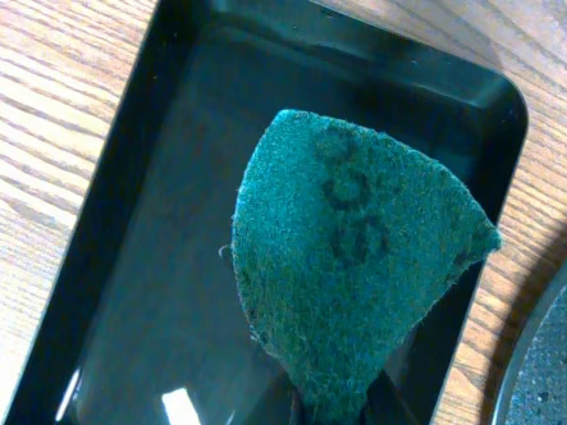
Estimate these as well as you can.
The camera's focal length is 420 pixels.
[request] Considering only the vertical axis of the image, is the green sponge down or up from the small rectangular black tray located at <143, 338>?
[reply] Up
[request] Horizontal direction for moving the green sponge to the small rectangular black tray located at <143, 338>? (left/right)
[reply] Left
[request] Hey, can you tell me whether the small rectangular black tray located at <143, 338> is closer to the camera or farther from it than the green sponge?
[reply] Farther
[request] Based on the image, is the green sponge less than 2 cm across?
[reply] No
